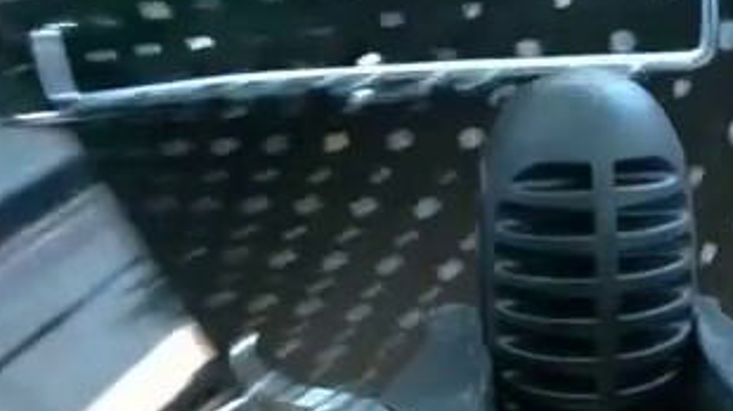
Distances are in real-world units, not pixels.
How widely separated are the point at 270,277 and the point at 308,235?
38mm

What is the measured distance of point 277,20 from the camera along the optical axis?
23.5 centimetres

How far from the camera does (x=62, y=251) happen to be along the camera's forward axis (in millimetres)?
1100

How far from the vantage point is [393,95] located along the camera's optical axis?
22.1cm

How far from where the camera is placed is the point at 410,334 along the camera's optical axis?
29.3 centimetres

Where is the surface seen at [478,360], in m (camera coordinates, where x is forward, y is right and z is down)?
(0.084, 0.013, 0.017)

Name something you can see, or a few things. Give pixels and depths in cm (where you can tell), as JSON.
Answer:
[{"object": "wire hook", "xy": [379, 69]}, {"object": "black ribbed tool handle", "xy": [589, 284], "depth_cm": 8.1}]

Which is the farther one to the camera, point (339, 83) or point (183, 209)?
point (183, 209)

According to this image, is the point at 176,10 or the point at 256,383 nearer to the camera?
the point at 176,10

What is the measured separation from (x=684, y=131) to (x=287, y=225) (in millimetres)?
158

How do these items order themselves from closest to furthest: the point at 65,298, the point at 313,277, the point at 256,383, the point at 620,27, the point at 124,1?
1. the point at 620,27
2. the point at 124,1
3. the point at 313,277
4. the point at 256,383
5. the point at 65,298

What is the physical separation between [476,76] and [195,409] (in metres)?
0.639

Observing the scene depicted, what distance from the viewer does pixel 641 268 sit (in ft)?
0.266

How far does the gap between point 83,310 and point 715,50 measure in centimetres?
102.4

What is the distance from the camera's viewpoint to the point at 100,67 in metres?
0.292

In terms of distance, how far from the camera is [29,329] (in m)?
1.063

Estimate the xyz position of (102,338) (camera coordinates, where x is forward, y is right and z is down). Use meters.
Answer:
(1.049, -0.327, 0.170)

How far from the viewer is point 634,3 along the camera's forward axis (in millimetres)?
170
